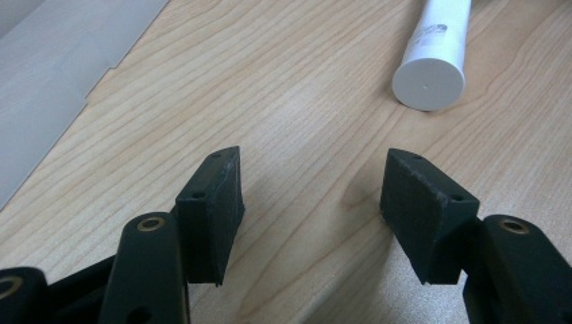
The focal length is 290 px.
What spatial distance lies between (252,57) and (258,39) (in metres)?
0.013

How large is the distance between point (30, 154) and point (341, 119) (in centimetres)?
13.0

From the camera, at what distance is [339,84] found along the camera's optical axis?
0.450 feet

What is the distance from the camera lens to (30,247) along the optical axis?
0.101 metres

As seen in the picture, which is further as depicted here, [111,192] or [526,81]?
[526,81]

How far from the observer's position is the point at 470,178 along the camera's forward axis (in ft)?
0.373

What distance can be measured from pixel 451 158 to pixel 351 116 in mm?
44

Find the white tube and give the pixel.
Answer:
[435, 57]

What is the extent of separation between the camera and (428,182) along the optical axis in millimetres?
71

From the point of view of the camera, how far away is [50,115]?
128 mm

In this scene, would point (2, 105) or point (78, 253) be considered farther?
point (2, 105)

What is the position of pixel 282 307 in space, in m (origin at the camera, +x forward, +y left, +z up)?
(0.092, 0.001, -0.046)

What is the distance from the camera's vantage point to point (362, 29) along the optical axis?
15.7cm

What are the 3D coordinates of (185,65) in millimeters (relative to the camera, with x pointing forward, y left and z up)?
(143, 49, 47)

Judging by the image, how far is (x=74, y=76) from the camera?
0.139 m

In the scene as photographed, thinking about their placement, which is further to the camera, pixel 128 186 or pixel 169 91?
pixel 169 91

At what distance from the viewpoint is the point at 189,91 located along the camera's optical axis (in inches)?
5.32

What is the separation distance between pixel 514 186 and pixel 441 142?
0.101ft
